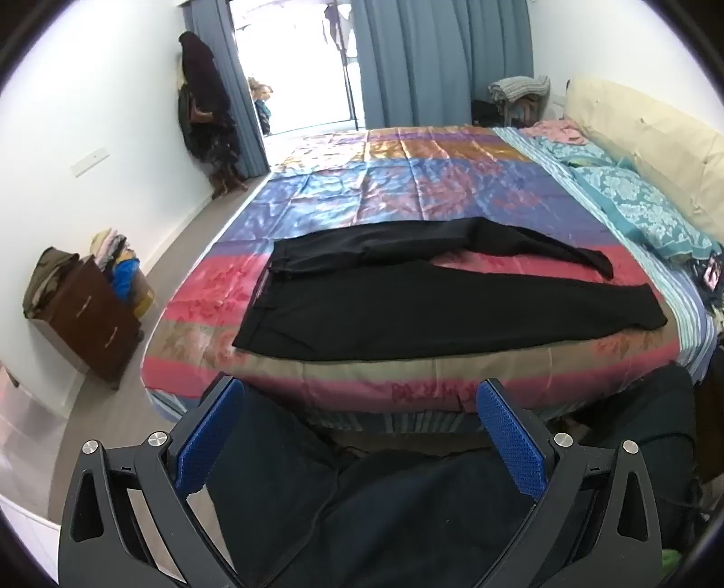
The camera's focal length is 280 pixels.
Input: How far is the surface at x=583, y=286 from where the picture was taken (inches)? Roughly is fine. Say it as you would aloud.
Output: Nineteen inches.
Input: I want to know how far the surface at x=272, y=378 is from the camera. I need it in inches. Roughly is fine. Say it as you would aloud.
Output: Eighteen inches.
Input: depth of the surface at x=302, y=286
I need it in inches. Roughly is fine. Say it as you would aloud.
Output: Twenty-three inches.
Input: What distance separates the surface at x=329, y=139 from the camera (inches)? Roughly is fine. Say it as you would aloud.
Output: Sixty-four inches.
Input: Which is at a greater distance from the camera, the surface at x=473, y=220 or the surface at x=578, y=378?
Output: The surface at x=473, y=220.
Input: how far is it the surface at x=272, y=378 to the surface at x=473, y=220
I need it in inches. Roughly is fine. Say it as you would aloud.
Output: Twenty-two inches.
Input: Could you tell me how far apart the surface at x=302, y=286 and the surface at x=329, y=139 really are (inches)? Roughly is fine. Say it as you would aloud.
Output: Fifty-eight inches.
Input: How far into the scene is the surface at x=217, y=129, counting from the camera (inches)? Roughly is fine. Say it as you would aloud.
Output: Seventy-eight inches.
